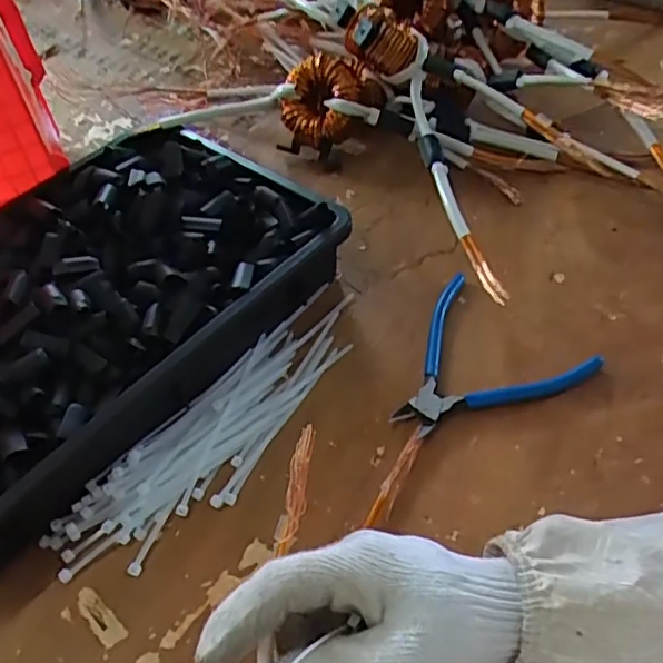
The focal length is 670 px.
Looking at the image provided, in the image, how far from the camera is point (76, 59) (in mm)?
821

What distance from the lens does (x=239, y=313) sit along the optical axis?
45.7 cm

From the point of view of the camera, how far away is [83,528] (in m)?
0.419

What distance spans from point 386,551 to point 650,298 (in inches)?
12.87

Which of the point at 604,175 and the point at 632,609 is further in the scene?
the point at 604,175

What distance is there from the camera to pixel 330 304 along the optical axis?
54.3cm

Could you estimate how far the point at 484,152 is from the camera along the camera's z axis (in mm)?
613

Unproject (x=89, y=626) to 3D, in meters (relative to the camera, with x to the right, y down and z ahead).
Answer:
(-0.141, 0.172, 0.388)

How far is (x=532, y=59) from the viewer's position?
0.658 m

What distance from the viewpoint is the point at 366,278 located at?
0.546 metres

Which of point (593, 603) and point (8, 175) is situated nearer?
point (593, 603)

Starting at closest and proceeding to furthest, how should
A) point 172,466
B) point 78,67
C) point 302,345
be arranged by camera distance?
point 172,466
point 302,345
point 78,67

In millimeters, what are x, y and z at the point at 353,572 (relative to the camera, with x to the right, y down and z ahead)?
(10, 107, 295)

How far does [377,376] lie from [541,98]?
13.81 inches

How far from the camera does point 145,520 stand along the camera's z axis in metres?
0.424

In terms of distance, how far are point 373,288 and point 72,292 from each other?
0.227m

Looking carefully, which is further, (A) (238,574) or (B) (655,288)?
(B) (655,288)

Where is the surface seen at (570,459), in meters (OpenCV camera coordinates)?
(0.154, 0.083, 0.430)

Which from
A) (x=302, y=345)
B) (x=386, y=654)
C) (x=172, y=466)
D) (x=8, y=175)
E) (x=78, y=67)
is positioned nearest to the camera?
(x=386, y=654)

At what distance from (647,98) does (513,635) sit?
0.474 m

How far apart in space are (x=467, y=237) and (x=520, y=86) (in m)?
0.191

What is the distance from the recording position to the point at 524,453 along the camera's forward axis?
0.434 metres

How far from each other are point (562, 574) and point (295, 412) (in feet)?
0.694
